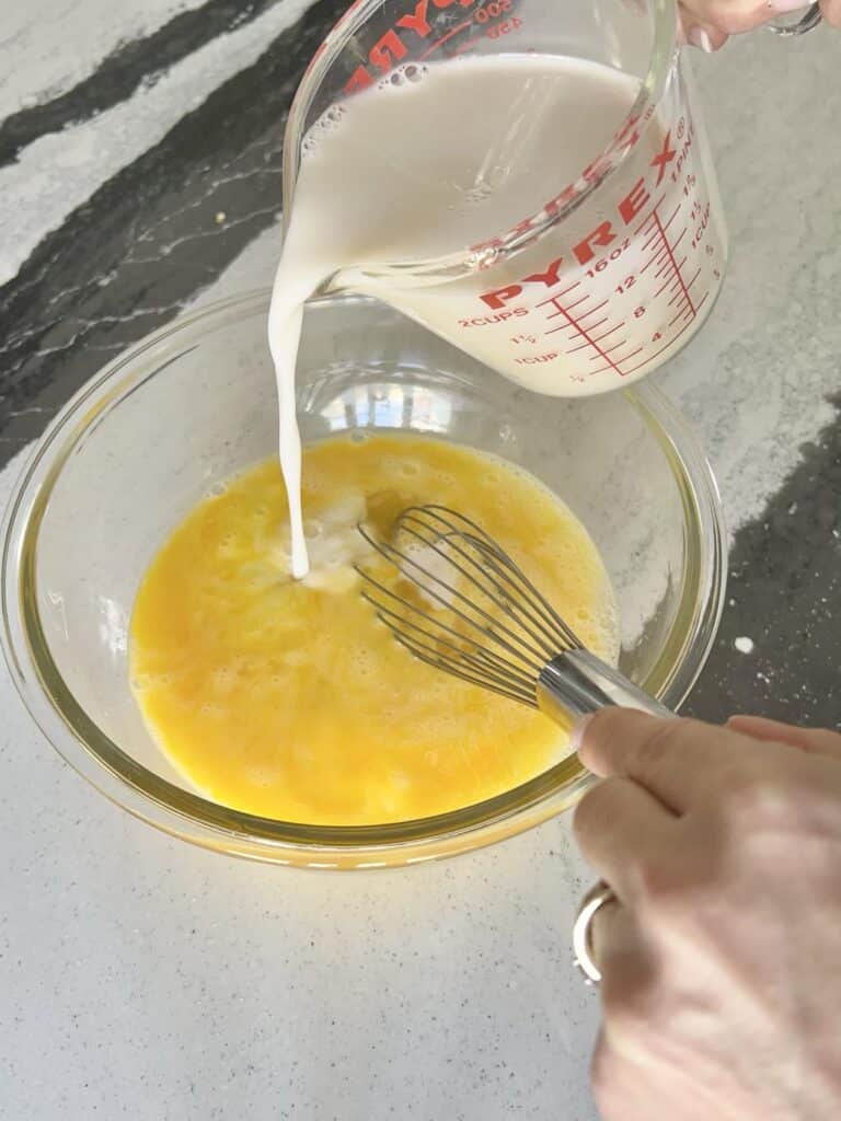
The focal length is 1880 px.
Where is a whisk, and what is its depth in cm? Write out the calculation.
Location: (485, 617)
Edges: (360, 526), (669, 714)
Apparent size = √((669 − 360)² + (714 − 526)²) = 362 px
Physical size ≈ 11.0 cm
Distance = focal length × physical size / apparent size = 1880 × 11.0 / 362 = 57.1 cm
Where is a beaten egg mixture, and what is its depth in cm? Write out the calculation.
Location: (329, 653)
Edges: (140, 703), (601, 562)
Apparent size = √((601 − 140)² + (703 − 562)²) = 482 px
Physical size ≈ 14.6 cm
Distance = focal length × physical size / apparent size = 1880 × 14.6 / 482 = 56.9 cm
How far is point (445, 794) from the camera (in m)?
0.536
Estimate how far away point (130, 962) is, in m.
0.528
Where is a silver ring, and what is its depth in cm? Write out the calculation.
Location: (585, 931)
Edges: (585, 982), (599, 880)
Apparent size = √((599 − 585)² + (982 − 880)²) = 103 px
Physical size ≈ 2.3 cm
Distance = focal length × physical size / apparent size = 1880 × 2.3 / 103 = 42.0 cm
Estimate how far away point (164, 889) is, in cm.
53.9
